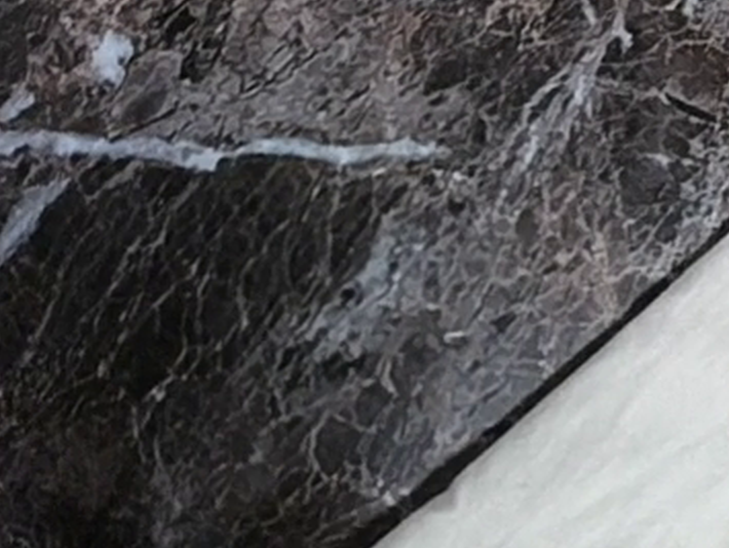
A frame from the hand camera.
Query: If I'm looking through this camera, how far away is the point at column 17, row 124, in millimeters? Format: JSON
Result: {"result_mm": 106}
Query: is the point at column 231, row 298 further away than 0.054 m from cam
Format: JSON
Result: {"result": true}
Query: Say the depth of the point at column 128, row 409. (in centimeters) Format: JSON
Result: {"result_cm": 11.0}
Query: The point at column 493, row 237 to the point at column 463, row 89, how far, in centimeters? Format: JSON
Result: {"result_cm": 2.9}
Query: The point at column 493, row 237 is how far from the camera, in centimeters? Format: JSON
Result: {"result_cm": 13.2}
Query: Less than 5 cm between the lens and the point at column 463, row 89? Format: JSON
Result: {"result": false}
